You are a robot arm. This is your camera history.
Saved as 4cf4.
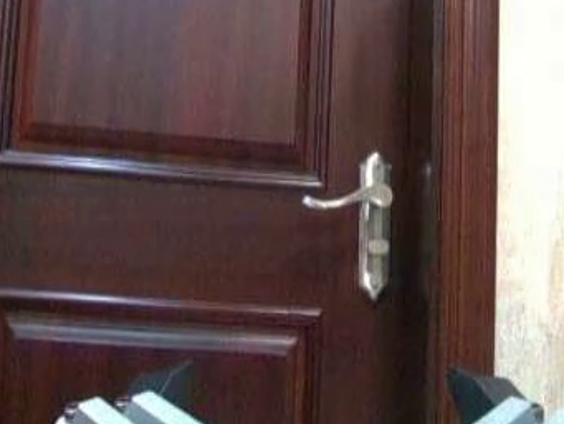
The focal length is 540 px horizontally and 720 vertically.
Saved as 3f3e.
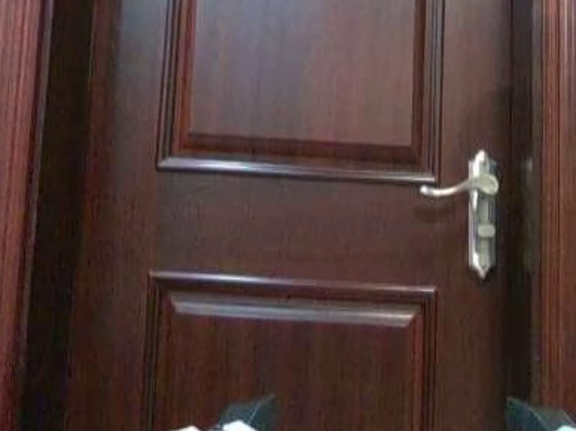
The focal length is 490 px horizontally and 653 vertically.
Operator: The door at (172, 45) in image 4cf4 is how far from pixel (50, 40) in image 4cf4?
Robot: 6.4 in
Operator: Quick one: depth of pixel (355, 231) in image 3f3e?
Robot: 29.9 in
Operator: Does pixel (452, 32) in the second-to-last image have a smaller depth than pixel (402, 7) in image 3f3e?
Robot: Yes
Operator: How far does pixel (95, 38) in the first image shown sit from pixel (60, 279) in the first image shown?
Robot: 9.7 in
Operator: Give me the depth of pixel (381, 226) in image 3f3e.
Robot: 29.7 in
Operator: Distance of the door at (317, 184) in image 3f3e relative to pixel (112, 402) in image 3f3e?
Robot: 15.7 in
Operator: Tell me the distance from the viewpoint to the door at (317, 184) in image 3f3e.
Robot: 30.6 in
